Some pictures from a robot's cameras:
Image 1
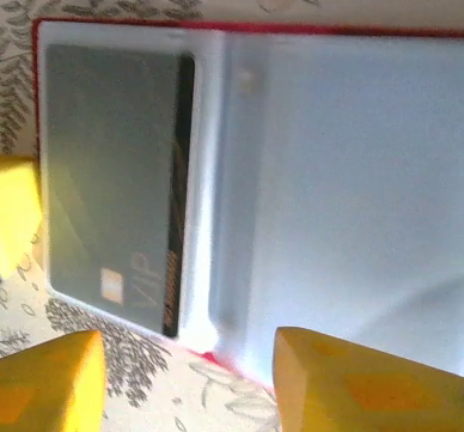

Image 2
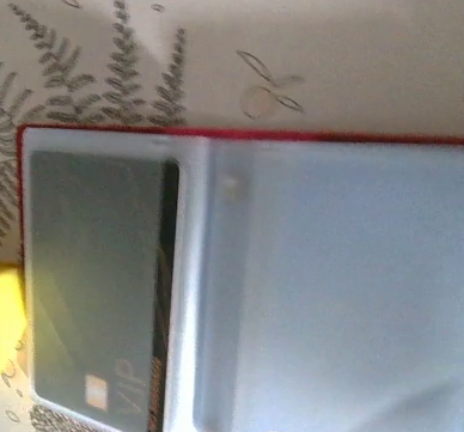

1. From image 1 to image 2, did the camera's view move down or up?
up
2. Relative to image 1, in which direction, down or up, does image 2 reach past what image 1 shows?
up
